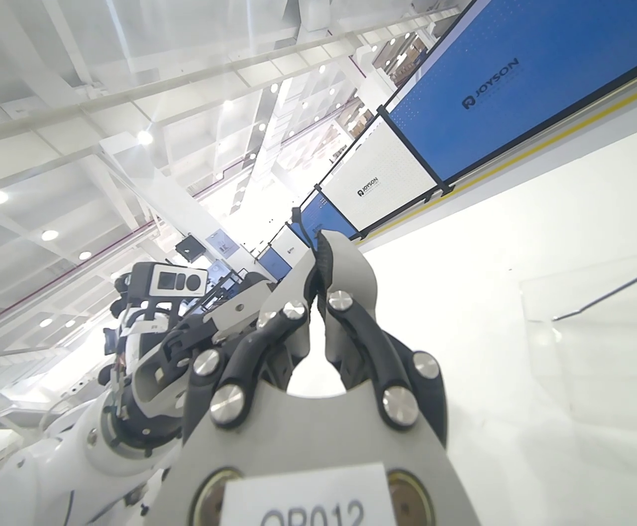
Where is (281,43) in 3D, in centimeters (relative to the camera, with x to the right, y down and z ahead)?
(-113.4, -591.7, 626.9)

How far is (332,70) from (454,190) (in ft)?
24.501

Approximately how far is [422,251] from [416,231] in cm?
10.7

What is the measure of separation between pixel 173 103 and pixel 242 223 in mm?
3173

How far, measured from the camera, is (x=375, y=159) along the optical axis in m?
2.457

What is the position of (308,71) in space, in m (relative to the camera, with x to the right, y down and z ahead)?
(-0.380, -5.266, 6.472)

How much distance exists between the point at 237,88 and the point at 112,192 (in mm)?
3919

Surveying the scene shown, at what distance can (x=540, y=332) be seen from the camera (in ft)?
0.654

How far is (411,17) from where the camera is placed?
7572 mm

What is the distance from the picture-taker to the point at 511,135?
1.776 meters

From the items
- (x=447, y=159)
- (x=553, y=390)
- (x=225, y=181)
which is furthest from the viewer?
(x=225, y=181)

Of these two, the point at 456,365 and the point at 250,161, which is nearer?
the point at 456,365

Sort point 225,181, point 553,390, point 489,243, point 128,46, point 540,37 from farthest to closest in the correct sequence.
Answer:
point 225,181 > point 128,46 > point 540,37 > point 489,243 > point 553,390

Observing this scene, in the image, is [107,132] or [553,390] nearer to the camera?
[553,390]

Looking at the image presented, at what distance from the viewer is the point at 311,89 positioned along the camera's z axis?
7192 mm

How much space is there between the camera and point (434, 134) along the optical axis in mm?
2029

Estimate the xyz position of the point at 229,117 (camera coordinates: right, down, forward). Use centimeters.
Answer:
(-251.6, -371.9, 610.1)

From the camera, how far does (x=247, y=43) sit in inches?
222.07

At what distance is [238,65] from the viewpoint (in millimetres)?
5648

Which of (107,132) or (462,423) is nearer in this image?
(462,423)

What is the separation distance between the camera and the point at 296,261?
14.455ft

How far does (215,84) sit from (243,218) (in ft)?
10.963

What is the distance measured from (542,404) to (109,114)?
6750 mm
